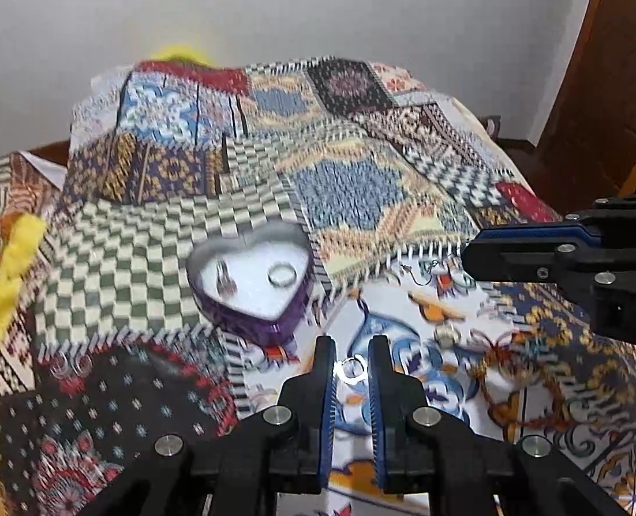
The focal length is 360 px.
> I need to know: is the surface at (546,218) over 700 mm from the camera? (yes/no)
No.
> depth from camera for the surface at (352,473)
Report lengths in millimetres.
150 mm.
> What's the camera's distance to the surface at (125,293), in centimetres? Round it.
27 cm.
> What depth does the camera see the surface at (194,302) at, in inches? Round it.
11 in.
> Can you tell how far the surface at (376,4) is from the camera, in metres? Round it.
1.18 m.
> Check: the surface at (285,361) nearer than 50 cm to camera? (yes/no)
Yes.
